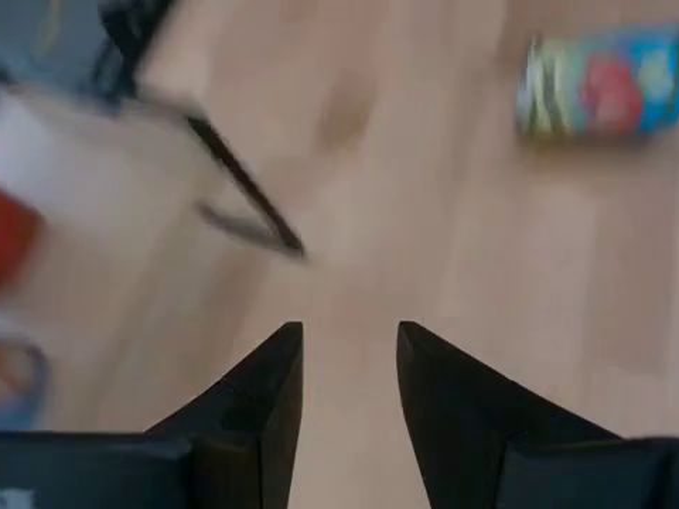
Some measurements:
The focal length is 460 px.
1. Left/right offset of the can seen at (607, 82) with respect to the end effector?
18.5 cm to the right
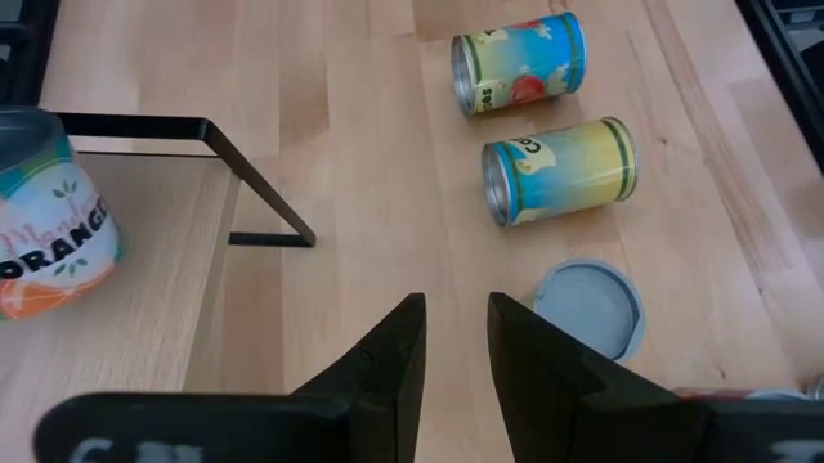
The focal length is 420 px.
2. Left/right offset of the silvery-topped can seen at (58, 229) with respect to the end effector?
13.6 cm to the left
